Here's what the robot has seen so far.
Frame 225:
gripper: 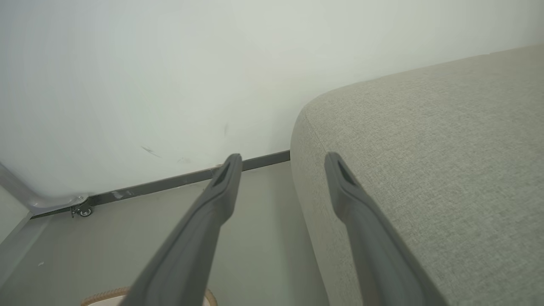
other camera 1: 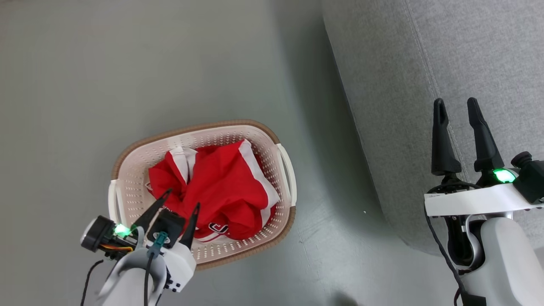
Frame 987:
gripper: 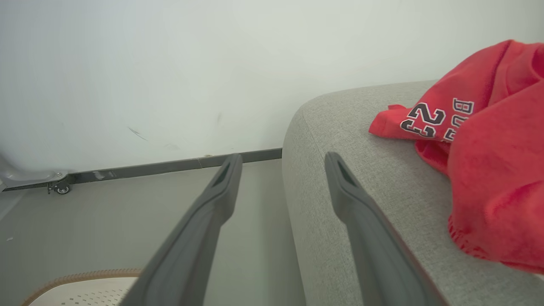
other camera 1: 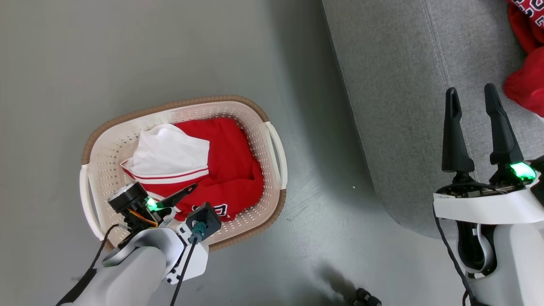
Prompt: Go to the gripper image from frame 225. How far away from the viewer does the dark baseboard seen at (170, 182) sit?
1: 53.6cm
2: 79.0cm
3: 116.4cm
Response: 2

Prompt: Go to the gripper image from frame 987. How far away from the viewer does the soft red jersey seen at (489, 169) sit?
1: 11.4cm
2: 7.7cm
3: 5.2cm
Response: 1

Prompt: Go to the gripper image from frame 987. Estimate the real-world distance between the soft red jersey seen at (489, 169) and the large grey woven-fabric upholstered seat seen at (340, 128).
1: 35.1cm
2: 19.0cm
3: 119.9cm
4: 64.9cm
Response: 2

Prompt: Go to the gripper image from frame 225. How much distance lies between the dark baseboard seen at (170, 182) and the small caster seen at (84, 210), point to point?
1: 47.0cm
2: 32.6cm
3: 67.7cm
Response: 2

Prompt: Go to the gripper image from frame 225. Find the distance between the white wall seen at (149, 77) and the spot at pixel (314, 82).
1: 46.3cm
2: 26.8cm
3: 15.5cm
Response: 1

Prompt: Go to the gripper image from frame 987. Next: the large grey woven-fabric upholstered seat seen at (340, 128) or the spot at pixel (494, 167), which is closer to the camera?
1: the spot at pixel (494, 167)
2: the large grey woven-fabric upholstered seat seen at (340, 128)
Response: 1

